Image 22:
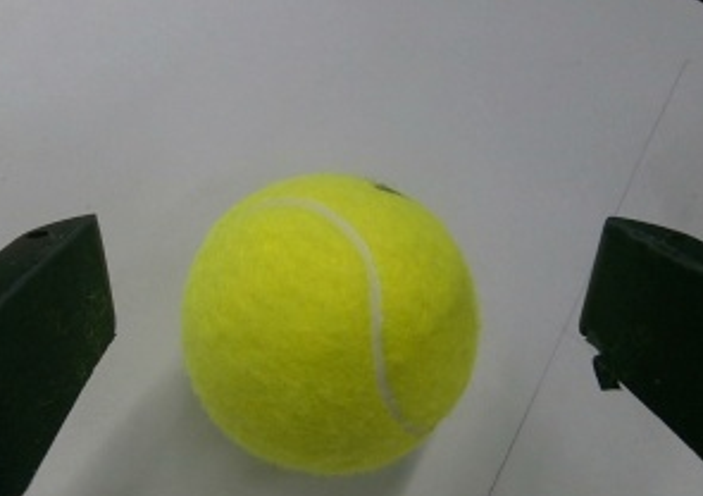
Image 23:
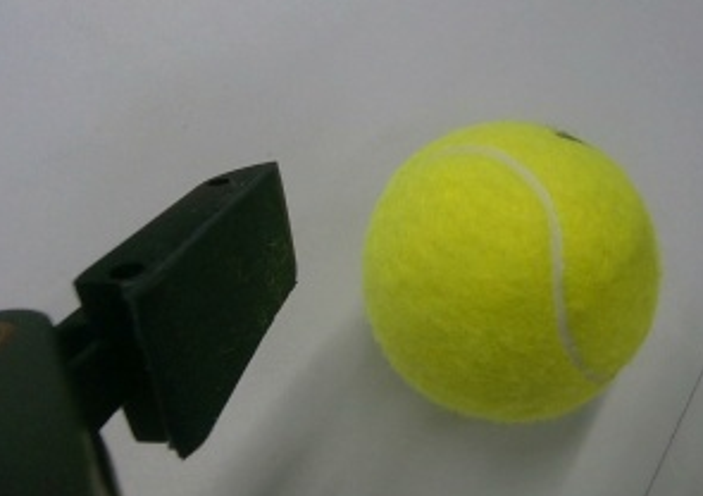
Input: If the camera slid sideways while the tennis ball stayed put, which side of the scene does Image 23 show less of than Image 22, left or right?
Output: right
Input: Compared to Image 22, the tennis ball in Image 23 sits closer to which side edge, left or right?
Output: right
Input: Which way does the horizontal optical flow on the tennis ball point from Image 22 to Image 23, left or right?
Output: right
